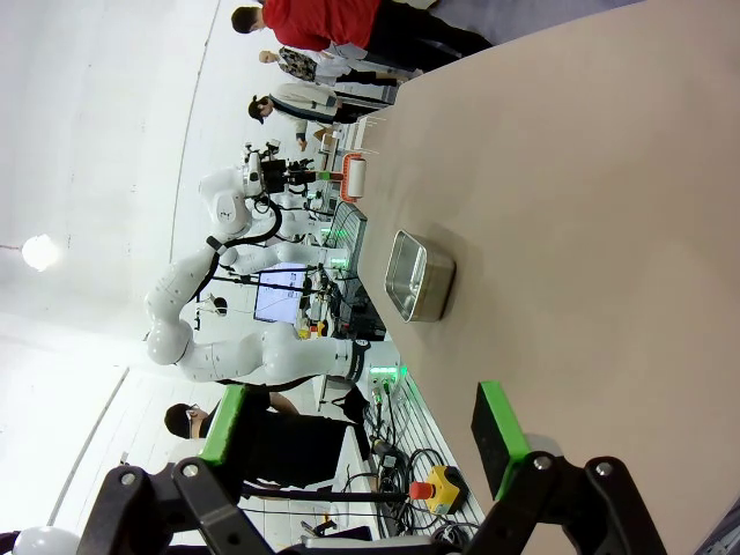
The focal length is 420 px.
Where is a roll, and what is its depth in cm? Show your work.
Pixel: (355, 176)
Opposite edges: (354, 197), (358, 159)
Size in pixels = √((358 − 354)² + (197 − 159)²) = 38 px
Physical size ≈ 10.4 cm
Distance from the camera = focal length × physical size / size in pixels = 420 × 10.4 / 38 = 114.9 cm
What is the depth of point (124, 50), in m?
2.961
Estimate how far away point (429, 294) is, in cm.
63.9
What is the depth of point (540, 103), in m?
0.471
